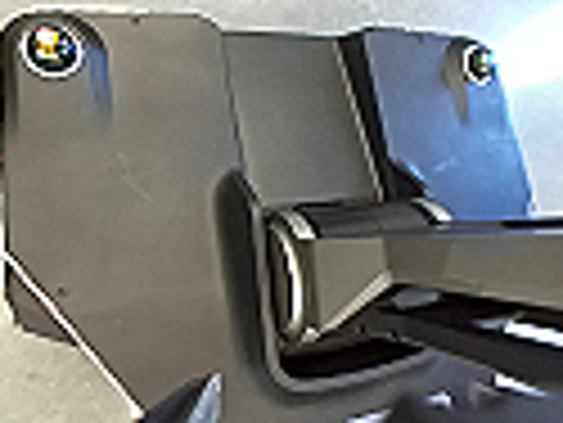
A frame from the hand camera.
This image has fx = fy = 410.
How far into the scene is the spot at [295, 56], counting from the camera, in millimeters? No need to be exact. 546 millimetres.
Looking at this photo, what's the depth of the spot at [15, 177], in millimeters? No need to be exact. 366 millimetres.
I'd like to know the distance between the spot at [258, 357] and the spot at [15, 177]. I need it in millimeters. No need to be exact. 280 millimetres.
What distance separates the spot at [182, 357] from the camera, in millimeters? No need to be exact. 378 millimetres.
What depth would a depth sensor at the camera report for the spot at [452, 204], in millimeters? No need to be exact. 531 millimetres.
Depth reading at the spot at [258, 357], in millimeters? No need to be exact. 393 millimetres.
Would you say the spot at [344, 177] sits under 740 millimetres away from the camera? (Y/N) Y.
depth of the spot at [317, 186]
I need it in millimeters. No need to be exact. 495 millimetres.
